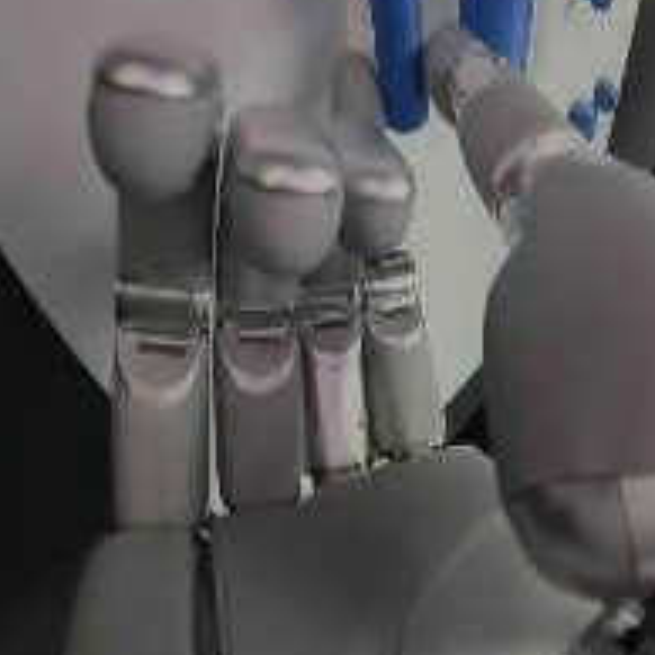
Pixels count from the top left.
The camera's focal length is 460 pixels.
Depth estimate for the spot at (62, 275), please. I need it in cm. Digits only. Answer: 13.0
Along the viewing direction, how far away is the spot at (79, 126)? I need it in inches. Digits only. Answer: 4.4
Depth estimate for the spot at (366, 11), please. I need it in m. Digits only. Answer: 0.137
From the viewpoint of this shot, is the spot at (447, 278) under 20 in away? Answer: Yes.
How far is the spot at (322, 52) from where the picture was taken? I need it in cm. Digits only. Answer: 13.8
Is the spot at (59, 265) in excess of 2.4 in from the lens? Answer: Yes.
